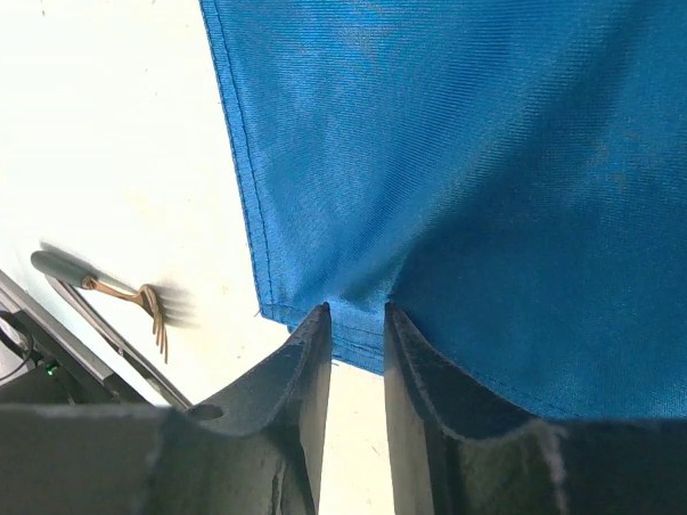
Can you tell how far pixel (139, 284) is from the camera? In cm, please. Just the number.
27.4

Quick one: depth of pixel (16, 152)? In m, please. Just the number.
0.314

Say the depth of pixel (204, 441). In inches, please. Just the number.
1.5

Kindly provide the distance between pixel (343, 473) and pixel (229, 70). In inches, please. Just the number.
6.6

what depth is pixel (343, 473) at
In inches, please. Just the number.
8.4

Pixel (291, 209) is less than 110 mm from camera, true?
no

